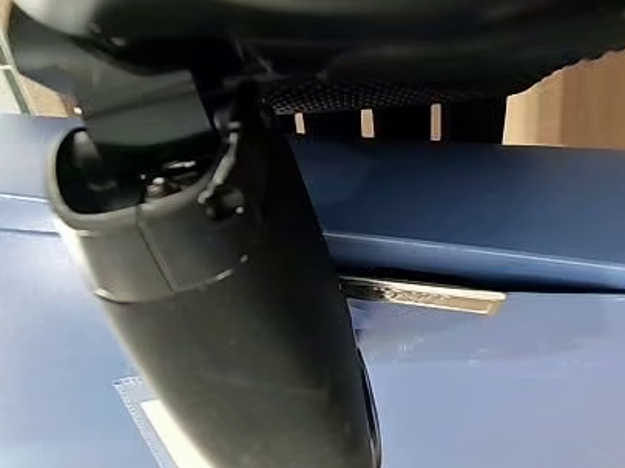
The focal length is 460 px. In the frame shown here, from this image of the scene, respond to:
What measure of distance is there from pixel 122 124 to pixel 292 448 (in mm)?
59

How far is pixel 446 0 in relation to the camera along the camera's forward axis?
49mm

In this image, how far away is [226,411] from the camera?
0.245 ft

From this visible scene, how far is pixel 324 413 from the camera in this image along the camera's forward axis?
0.078 metres

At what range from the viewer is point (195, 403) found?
0.073 meters

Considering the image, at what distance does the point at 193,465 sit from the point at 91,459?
0.032 metres

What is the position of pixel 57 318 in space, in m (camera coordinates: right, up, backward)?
(-0.059, -0.020, -0.112)

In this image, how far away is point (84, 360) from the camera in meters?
0.119

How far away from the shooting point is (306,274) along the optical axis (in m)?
0.069

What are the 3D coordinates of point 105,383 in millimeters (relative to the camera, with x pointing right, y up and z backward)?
(-54, -39, -125)

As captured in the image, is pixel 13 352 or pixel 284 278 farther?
pixel 13 352

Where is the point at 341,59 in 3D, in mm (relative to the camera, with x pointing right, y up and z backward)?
(4, 23, -60)

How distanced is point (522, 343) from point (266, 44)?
0.090 m

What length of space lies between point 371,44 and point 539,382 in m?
0.103

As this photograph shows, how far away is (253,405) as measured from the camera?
74 mm

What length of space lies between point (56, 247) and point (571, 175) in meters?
0.119

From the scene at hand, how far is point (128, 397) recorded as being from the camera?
0.425ft

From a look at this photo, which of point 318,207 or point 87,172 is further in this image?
point 318,207

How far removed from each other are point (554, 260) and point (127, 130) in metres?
0.083

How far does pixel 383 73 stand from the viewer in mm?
65

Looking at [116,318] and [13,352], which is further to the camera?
[13,352]

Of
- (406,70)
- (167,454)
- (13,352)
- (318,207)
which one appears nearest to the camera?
(406,70)

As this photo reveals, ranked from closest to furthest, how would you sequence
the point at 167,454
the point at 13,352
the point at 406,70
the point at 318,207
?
the point at 406,70 < the point at 318,207 < the point at 13,352 < the point at 167,454
